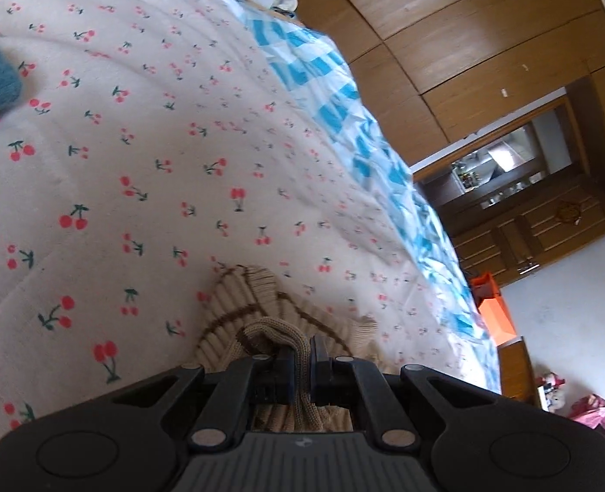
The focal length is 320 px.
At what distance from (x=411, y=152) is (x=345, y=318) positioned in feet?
6.84

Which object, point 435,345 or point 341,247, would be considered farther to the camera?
point 435,345

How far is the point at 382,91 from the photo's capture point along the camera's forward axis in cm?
187.3

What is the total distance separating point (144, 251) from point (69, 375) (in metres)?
0.07

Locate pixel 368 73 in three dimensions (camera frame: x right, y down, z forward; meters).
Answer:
(0.412, -1.096, 1.817)

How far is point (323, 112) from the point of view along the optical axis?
538mm

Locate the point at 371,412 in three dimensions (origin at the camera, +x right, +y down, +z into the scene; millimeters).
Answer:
(16, 38, 67)

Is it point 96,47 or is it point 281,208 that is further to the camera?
point 281,208

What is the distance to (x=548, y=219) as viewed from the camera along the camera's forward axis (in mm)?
2268

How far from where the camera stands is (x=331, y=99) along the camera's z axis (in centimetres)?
67.2

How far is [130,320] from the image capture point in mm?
128

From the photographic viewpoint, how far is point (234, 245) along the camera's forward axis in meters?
0.22

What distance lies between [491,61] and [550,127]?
4.751 feet

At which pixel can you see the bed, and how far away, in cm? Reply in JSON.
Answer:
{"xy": [136, 147], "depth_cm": 16.7}

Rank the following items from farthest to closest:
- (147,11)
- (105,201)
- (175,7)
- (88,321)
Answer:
(175,7) → (147,11) → (105,201) → (88,321)

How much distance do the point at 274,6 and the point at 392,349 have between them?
905 mm

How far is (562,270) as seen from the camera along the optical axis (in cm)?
194.4

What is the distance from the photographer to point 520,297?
2089mm
